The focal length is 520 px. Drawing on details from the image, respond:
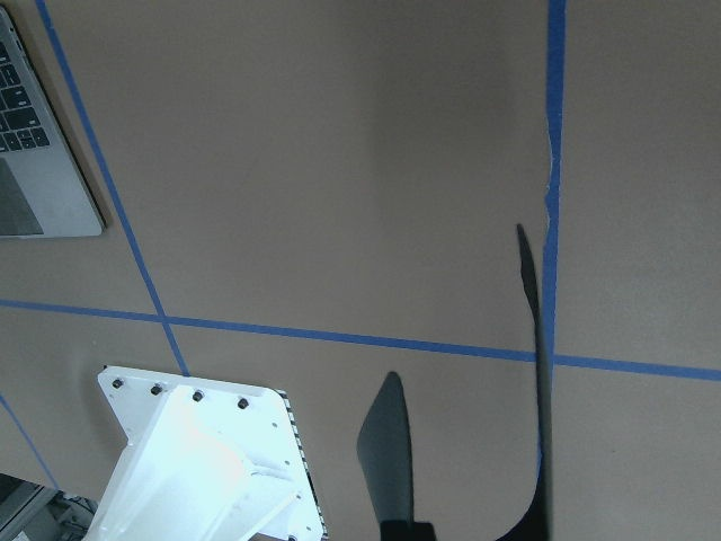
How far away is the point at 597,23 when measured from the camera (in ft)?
0.968

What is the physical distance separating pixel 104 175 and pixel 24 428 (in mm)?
572

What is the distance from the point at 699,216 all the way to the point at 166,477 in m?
0.556

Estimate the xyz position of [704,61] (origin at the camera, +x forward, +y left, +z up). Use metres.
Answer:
(0.287, -0.191, 0.115)

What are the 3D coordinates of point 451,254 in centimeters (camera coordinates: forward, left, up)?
(40.2, -7.0, 1.1)

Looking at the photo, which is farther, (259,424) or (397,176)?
(259,424)

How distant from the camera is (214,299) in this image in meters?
0.521

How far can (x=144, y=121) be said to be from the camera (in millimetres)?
440

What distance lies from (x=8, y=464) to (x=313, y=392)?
2.437 ft

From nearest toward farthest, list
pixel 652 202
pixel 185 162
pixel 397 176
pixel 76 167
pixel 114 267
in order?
pixel 652 202 → pixel 397 176 → pixel 185 162 → pixel 76 167 → pixel 114 267

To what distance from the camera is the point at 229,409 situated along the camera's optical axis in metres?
0.575

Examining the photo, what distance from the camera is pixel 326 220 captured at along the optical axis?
1.398 ft

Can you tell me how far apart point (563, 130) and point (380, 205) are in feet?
0.461

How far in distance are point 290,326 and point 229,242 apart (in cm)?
9.9

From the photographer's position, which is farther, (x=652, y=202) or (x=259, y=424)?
(x=259, y=424)

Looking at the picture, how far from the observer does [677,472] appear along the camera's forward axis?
433 millimetres

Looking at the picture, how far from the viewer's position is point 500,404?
18.13 inches

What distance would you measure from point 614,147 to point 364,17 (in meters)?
0.179

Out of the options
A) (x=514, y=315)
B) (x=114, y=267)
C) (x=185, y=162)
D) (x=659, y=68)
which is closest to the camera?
(x=659, y=68)

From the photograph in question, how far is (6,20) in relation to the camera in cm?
42.8

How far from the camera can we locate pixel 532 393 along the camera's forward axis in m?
0.444

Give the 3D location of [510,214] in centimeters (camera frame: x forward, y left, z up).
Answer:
(37.0, -10.7, 3.8)

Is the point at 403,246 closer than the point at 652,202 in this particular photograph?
No
